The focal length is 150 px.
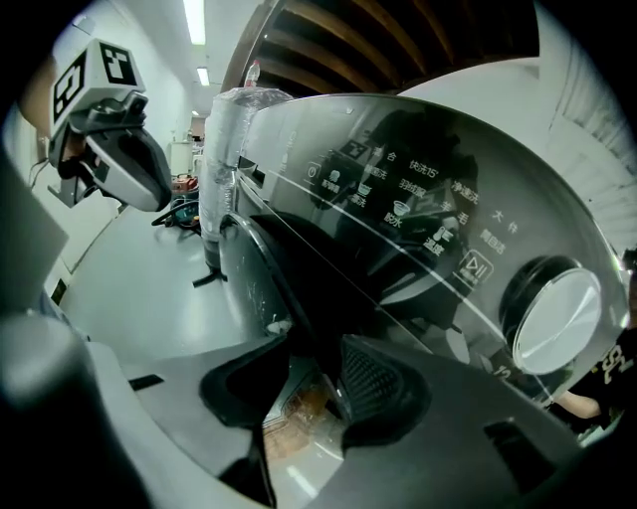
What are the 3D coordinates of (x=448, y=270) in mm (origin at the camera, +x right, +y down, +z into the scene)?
(70, 6, 66)

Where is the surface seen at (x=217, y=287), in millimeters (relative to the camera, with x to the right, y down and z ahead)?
(-614, 174, 806)

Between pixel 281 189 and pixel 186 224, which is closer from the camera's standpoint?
pixel 281 189

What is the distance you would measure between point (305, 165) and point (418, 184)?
0.096 m

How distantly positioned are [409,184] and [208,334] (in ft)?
2.921

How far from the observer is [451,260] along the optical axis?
0.212 ft

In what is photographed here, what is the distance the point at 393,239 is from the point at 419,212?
0.071ft

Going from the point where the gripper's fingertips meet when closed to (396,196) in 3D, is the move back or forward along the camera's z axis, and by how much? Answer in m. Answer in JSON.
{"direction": "back", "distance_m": 0.028}

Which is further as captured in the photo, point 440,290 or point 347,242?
point 347,242

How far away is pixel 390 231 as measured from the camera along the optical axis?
85mm

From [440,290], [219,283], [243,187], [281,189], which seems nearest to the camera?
[440,290]

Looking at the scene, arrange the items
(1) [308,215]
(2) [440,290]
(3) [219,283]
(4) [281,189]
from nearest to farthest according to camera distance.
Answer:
(2) [440,290] → (1) [308,215] → (4) [281,189] → (3) [219,283]

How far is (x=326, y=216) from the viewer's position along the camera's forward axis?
0.383 ft

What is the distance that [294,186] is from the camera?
0.137m

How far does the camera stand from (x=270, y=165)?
0.540 feet

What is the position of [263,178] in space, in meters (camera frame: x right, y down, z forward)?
(-0.075, -0.110, 0.183)

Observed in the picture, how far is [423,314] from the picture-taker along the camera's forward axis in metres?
0.079

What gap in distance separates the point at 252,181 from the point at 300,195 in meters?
0.136

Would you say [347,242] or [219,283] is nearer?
[347,242]

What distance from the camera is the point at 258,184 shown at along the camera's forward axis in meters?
0.196

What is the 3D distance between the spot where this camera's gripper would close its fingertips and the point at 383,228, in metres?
0.088

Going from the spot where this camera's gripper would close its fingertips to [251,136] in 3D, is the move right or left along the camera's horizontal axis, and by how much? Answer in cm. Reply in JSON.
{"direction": "left", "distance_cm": 11.2}

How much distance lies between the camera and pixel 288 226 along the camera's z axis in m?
0.157

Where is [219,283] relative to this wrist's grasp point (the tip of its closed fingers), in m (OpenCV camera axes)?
(-0.608, 0.100, 0.723)

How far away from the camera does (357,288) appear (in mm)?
110

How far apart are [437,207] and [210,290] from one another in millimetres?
1023

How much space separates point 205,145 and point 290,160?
0.880 metres
